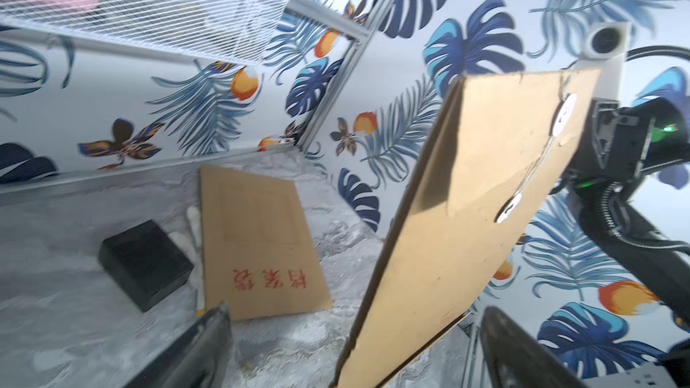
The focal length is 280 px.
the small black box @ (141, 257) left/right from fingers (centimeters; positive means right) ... -30.1
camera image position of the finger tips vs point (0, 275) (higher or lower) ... lower
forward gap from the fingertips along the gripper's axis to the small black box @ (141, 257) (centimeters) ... 23.7
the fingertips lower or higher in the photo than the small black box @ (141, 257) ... lower
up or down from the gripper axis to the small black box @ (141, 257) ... down
